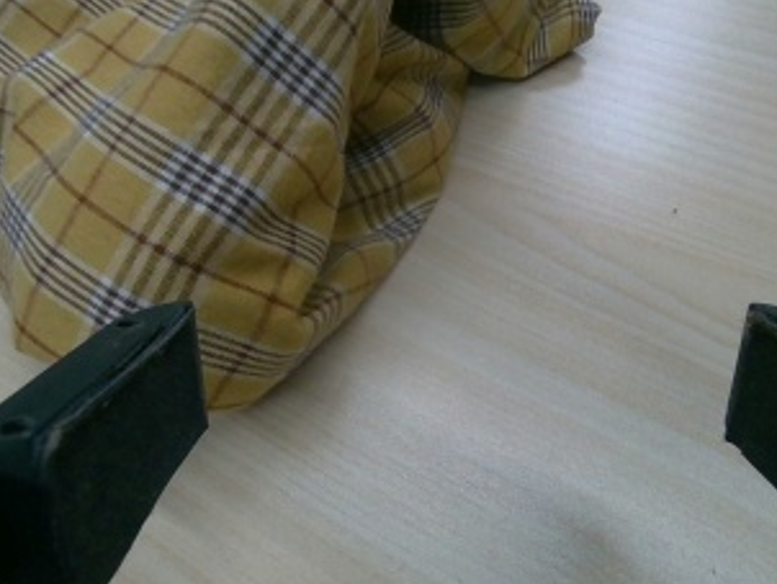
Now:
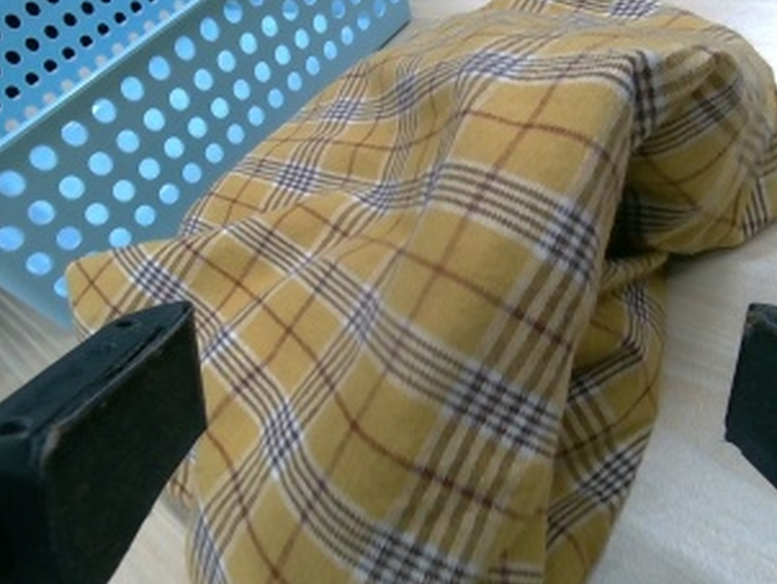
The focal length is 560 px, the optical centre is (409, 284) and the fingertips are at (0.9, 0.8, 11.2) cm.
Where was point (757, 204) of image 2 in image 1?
[540, 44]
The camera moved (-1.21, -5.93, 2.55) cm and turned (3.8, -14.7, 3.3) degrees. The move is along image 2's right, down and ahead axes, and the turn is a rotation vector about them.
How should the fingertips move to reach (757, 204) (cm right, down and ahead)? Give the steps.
Match in image 1: (540, 44)
Lens distortion: small
With the camera's turn undone = (540, 44) rotated by (-3.8, 14.7, -3.3) degrees = (684, 55)
Shift in y = 55 - 204 = -149 px
Pixels from centre = 55 - 284 = -229 px
Depth = (focal length * move down - pixels from centre * move ahead) / shift = (560 * (-5.93) - (-229) * 2.55) / (-149) = (-3320.8 - (-583.95)) / (-149) = -2736.85 / (-149) = 18.4 cm
Right of the camera: about 11.6 cm
Down from the camera: about -2.7 cm
Offset = (right, down, depth) - fingertips = (11.6, -2.7, 18.4) - (0.9, 0.8, 11.2) = (10.7, -3.5, 7.2) cm
Is that point where the fingertips would close? no
